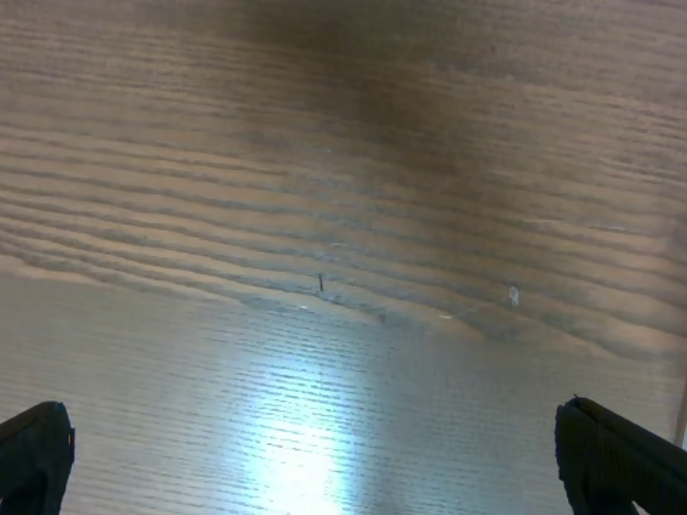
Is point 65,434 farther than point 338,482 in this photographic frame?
No

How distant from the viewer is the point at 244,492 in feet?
0.903

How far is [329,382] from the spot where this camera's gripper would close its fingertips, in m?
0.177

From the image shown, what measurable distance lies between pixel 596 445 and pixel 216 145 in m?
0.228

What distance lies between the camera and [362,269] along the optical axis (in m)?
0.261

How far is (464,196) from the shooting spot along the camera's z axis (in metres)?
0.257

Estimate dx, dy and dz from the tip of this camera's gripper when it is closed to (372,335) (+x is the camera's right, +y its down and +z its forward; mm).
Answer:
(20, 10, 170)

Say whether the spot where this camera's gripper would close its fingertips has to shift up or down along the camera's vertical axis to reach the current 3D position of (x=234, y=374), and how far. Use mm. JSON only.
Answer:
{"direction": "down", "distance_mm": 33}

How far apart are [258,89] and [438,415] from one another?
21.0 centimetres

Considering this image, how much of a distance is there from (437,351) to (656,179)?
15.3 centimetres

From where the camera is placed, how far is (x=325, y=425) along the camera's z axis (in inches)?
10.66

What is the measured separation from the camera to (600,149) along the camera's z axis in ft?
0.836

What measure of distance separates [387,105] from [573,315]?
157 millimetres

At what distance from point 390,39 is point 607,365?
0.220 m

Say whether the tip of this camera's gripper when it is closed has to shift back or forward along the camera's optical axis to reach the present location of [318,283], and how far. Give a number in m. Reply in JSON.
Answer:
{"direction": "forward", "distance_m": 0.166}

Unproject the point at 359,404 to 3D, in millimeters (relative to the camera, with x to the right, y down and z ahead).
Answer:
(9, 85, 269)

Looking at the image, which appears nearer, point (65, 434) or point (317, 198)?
point (65, 434)

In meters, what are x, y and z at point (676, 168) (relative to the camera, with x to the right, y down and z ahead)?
(0.182, -0.049, 0.256)

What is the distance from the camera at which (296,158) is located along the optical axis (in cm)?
25.4

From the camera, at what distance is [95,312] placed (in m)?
0.263

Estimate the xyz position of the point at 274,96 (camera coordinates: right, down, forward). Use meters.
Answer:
(-0.038, -0.087, 0.250)

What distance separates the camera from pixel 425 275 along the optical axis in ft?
0.858

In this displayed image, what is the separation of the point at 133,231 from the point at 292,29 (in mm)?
141

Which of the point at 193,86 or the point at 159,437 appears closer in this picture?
the point at 193,86

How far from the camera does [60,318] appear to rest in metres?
0.263
